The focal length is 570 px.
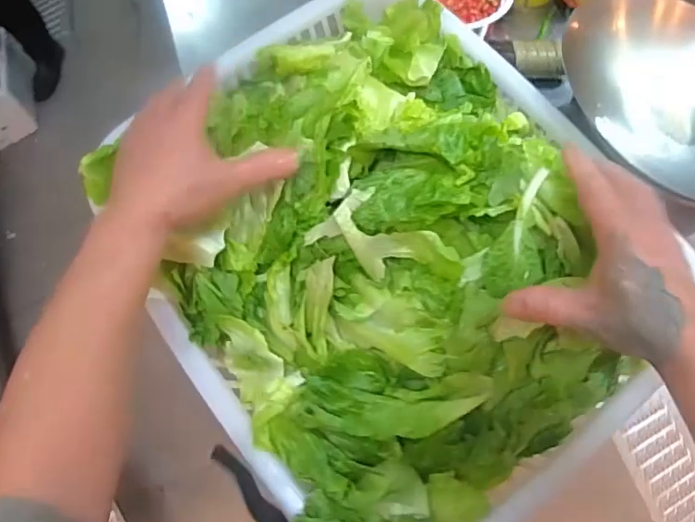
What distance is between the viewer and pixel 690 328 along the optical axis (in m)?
0.298

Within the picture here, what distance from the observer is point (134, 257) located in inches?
13.63

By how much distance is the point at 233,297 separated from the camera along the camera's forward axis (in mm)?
461

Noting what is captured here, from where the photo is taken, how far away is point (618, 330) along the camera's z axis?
0.318 m

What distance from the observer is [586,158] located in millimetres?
356

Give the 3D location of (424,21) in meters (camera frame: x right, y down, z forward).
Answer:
(0.071, -0.240, 0.532)

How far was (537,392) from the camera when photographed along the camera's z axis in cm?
40.5

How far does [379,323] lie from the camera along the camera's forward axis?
43.2cm

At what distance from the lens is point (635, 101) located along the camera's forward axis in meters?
0.527

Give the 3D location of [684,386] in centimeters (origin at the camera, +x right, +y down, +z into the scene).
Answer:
(19.9, 7.7, 29.2)

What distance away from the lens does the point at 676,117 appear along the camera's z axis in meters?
0.522
